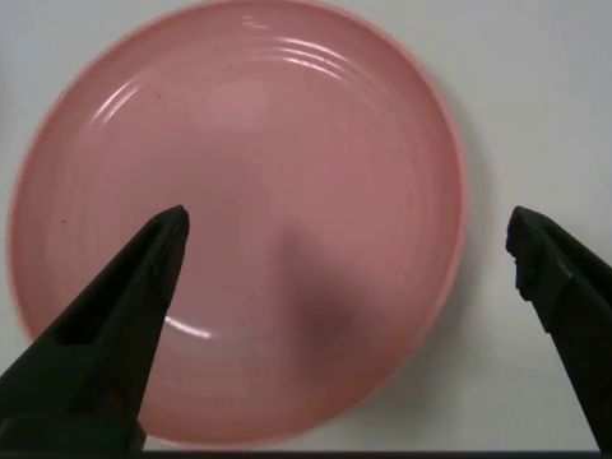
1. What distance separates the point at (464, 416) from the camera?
14.0 centimetres
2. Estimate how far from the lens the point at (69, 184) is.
19.5 centimetres
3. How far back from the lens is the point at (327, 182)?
17.1 centimetres
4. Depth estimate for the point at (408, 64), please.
16.4 centimetres
